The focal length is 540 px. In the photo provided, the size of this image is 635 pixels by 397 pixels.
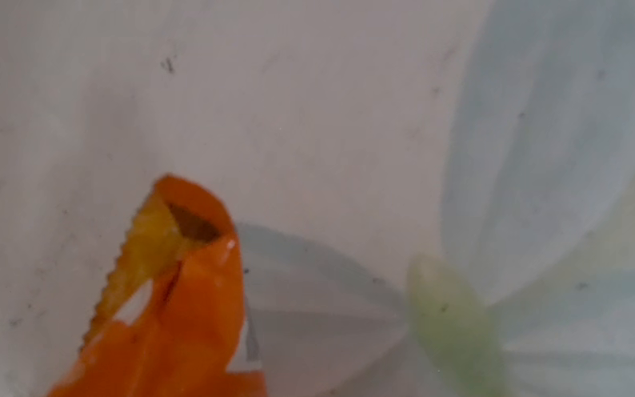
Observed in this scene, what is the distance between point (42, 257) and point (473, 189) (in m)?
0.090

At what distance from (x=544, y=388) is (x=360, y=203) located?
1.91 inches

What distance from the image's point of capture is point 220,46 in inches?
4.29

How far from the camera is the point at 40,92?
0.111 metres

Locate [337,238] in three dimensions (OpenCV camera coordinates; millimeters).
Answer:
(3, 8, 108)

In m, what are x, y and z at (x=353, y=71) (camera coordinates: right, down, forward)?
(0.006, -0.021, 0.108)

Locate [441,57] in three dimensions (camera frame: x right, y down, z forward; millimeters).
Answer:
(22, -23, 107)

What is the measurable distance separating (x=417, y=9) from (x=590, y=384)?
0.073 meters

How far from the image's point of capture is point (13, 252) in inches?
4.42

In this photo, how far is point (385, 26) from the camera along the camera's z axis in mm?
107

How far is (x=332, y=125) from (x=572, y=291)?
0.175ft

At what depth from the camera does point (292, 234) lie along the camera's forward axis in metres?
0.108

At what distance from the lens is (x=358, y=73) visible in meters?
0.107

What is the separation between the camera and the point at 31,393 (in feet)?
0.368

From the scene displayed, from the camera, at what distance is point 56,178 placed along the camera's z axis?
0.366ft

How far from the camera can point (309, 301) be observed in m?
0.108

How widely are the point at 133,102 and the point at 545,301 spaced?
8.8 cm
